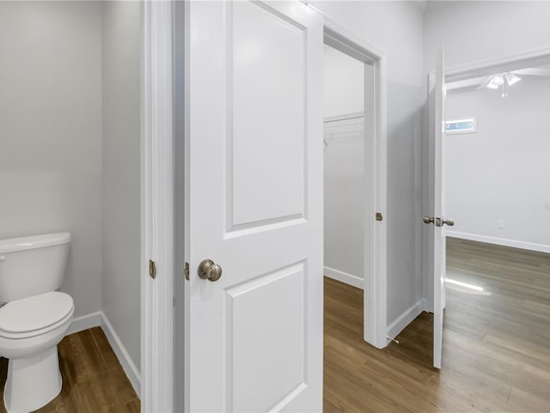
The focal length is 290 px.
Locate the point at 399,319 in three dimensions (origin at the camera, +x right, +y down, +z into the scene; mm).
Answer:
(974, 884, 2292)

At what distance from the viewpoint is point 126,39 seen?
164 centimetres

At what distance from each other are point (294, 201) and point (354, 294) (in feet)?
6.89

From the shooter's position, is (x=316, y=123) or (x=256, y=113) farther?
(x=316, y=123)

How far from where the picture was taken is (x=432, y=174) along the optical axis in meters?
2.45

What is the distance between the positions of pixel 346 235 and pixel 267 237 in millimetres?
2300

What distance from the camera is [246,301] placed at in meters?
1.08

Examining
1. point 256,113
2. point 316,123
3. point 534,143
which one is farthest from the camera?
point 534,143

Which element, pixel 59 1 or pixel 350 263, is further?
pixel 350 263

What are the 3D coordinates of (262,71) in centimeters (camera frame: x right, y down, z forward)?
(-5, -51, 110)

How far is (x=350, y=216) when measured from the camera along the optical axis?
324 cm

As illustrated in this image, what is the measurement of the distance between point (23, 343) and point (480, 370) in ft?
8.42

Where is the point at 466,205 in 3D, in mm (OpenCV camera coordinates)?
(3413, -27, 5247)

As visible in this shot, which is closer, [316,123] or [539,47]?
[316,123]

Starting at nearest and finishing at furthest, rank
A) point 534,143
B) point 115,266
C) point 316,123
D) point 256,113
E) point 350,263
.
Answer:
point 256,113 → point 316,123 → point 115,266 → point 350,263 → point 534,143

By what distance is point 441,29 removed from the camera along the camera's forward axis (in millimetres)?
2380

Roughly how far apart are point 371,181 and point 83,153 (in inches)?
83.0

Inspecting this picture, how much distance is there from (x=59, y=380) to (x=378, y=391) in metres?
1.79

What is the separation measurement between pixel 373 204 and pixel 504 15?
1632 mm

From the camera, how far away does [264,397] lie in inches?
46.2

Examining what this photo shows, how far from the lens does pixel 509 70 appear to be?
2147 mm

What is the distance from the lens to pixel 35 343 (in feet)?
4.67

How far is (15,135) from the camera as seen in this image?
1.87m
